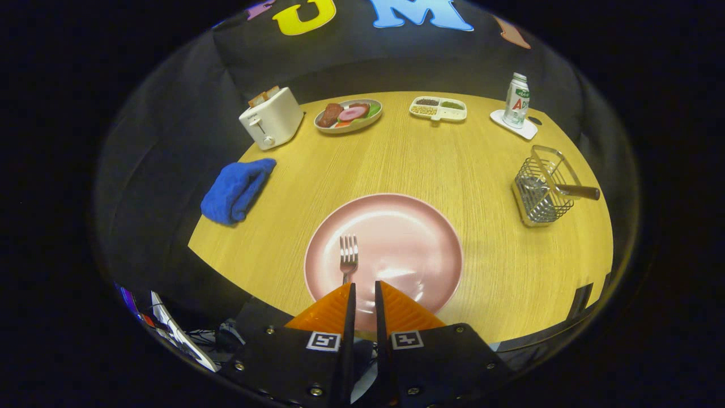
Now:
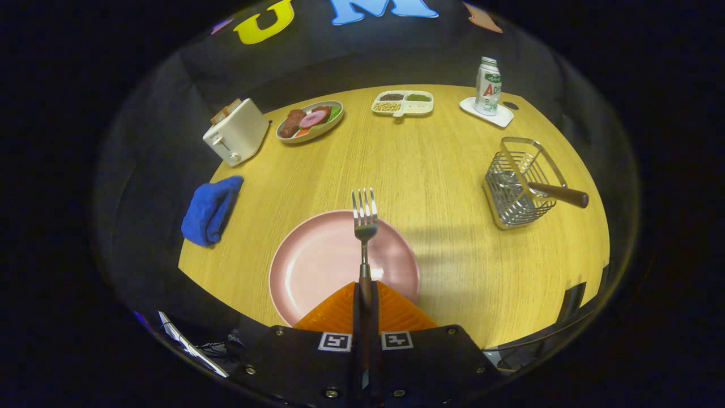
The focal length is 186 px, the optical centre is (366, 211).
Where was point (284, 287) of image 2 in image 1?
[319, 268]
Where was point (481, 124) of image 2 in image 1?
[509, 135]
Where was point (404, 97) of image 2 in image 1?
[439, 104]
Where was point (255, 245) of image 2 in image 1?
[285, 225]
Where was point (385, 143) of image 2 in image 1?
[424, 142]
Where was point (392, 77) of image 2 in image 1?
[428, 84]
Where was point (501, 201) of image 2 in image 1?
[527, 202]
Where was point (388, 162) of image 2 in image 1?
[428, 159]
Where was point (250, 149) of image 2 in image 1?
[285, 135]
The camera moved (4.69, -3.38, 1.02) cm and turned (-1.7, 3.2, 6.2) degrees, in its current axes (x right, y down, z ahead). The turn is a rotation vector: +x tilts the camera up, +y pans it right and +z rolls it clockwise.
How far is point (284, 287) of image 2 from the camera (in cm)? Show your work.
Same point in image 1: (319, 268)
Lens distortion: too large to triangulate
Depth ≈ 22.6 cm
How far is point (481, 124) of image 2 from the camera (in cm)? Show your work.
Same point in image 1: (509, 135)
Lens distortion: too large to triangulate
Depth ≈ 32.0 cm
